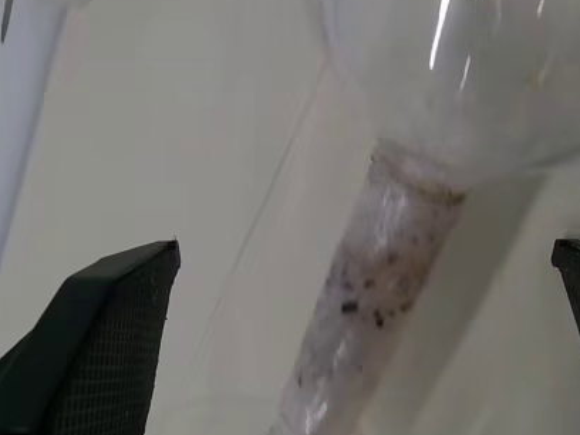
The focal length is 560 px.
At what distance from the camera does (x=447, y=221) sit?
10.1 centimetres

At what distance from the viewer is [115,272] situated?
0.079 m

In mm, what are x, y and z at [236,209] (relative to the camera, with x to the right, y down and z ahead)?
(-22, -3, 235)

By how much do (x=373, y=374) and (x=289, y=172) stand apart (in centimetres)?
10.2

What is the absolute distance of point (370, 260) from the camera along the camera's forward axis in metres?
0.104

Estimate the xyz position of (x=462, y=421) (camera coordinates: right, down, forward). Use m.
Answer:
(0.038, 0.045, 0.124)

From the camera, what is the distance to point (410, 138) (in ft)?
0.337

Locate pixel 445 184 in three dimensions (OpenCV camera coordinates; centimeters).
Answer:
(2.7, -0.6, 9.7)

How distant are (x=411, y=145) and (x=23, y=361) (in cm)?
7.0

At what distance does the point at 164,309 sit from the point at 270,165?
12.7 cm

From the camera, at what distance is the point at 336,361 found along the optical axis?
11.8 cm

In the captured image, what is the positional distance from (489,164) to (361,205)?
0.024 metres

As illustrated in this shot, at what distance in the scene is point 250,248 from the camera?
0.225m

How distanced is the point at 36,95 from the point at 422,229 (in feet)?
1.864

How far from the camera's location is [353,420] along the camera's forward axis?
127mm

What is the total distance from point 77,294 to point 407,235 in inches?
2.19

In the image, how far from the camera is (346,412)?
4.93 inches

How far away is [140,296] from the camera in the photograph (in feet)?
0.267
